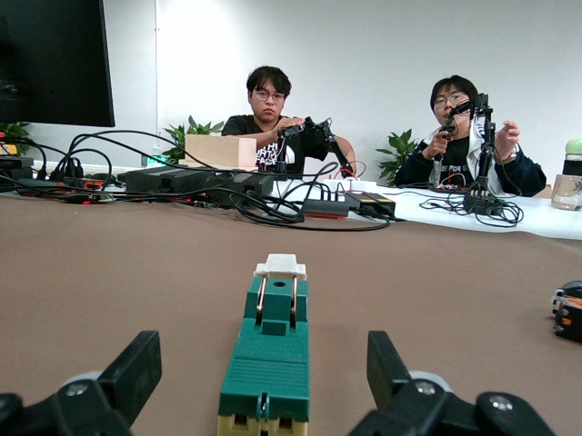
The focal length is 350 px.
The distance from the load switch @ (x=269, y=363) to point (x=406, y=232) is forty-eight centimetres.
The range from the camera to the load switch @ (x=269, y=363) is nineteen centimetres.
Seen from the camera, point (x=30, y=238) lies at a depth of forty-five centimetres.
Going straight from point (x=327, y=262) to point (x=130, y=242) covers twenty-six centimetres.
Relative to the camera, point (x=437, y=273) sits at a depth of forty-three centimetres.
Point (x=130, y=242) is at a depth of forty-six centimetres.
